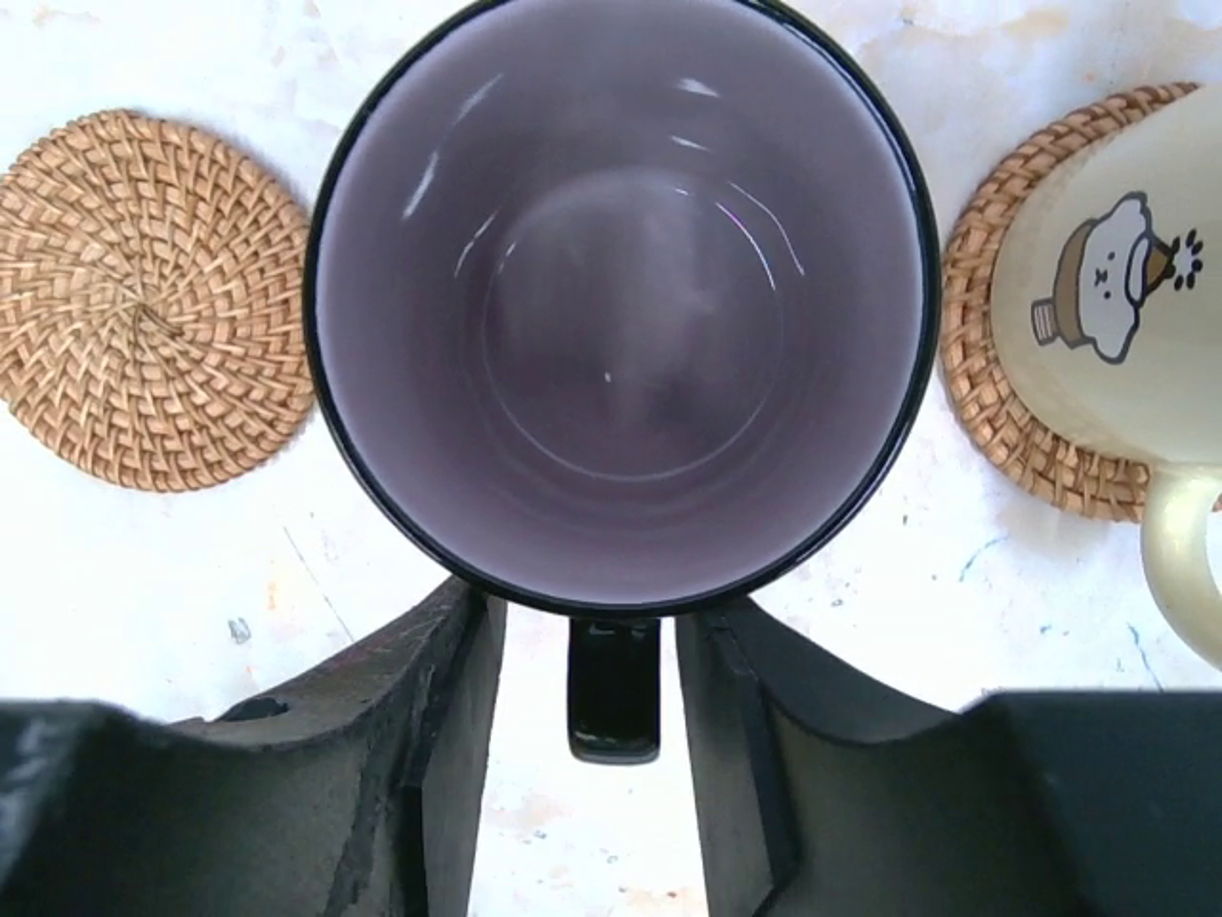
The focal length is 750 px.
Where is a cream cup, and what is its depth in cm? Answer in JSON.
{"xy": [1127, 287], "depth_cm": 13.1}
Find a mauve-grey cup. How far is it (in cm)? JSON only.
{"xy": [621, 287], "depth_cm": 13.5}
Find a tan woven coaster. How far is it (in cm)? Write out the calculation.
Location: (155, 298)
Opposite edges: (157, 119), (157, 491)
Apparent size = 491 - 119 = 372 px
True size: about 9.8 cm
Distance from the camera = focal length * true size / apparent size = 750 * 9.8 / 372 = 19.8 cm
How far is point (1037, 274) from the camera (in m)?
0.161
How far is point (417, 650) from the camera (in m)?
0.093
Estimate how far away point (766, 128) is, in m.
0.112
